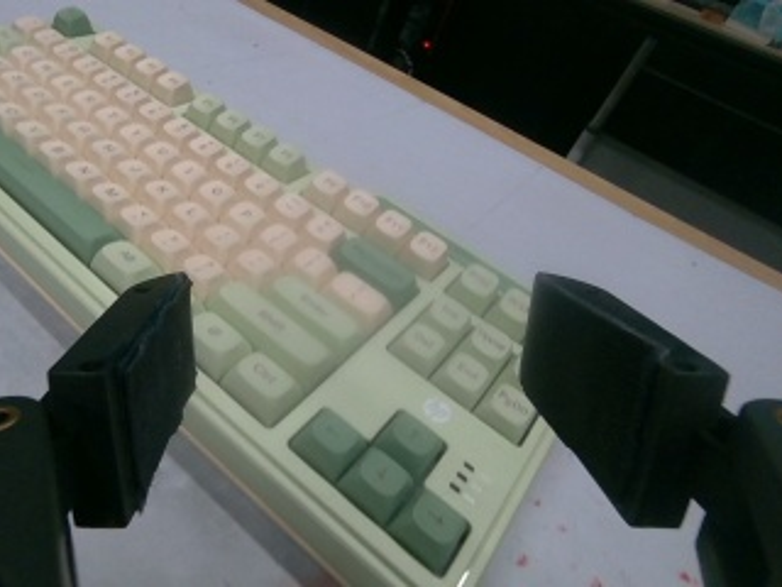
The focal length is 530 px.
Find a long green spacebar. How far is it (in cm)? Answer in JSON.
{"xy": [20, 177], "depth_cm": 21.5}
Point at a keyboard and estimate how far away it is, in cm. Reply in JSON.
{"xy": [125, 182], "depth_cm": 23.2}
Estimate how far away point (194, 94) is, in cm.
30.4
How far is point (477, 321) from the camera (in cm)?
22.0
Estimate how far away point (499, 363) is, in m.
0.201
